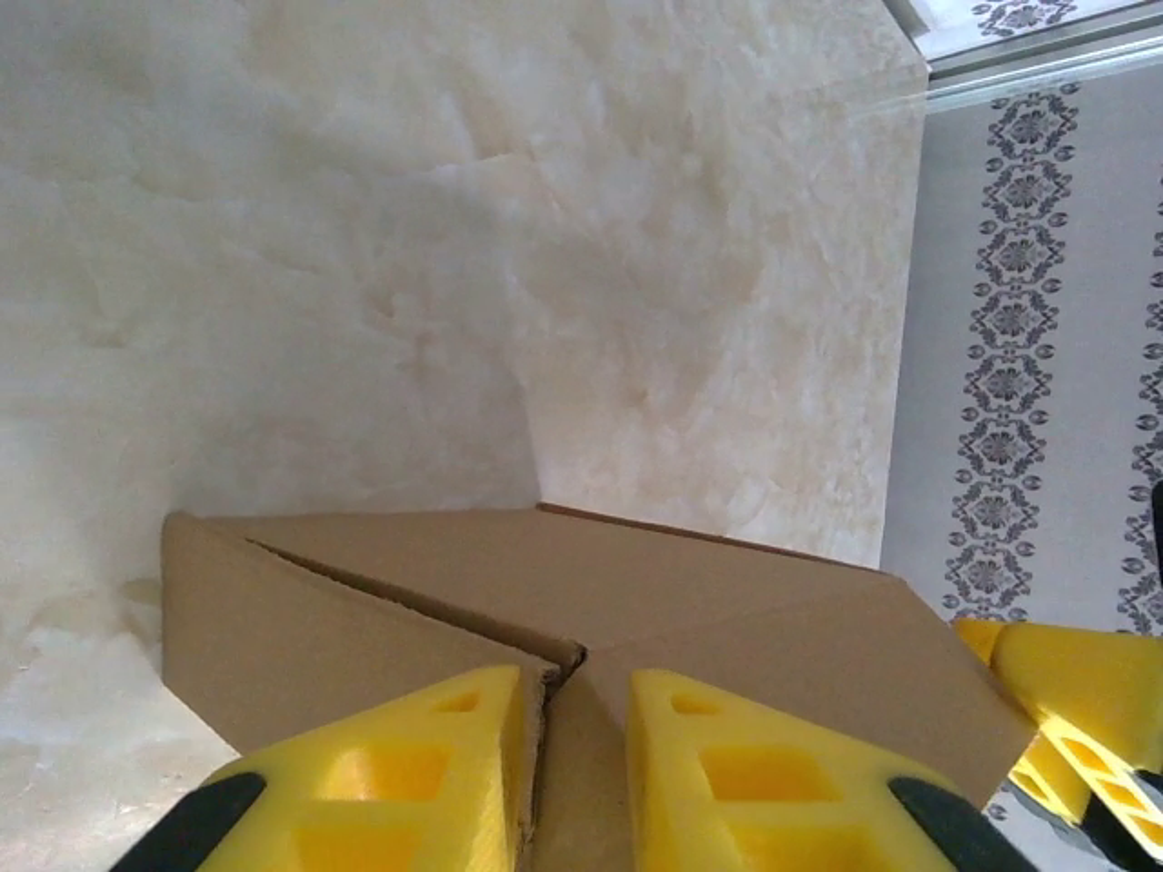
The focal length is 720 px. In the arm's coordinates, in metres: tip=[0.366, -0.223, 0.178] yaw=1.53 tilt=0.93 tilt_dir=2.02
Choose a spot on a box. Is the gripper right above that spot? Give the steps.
Box: at (727, 600)
Spot straight below the gripper: (575, 702)
Offset right in the picture ~ 0.068 m
Offset up in the picture ~ -0.003 m
Picture right, in the arm's axes = (cos(yaw), sin(yaw)) = (cos(1.53), sin(1.53)) = (0.041, 0.999)
Picture up, in the arm's axes = (-sin(yaw), cos(yaw)) = (-0.999, 0.041)
Move = offset right * picture right + offset up * picture up = 0.068 * (0.041, 0.999) + (-0.003) * (-0.999, 0.041) = (0.006, 0.068) m
Goal = tip + move = (0.366, -0.223) + (0.006, 0.068) = (0.372, -0.155) m
Distance to move = sqrt(0.006**2 + 0.068**2) = 0.068 m
Lined up (within 0.02 m)? 0.068 >= 0.02, so no
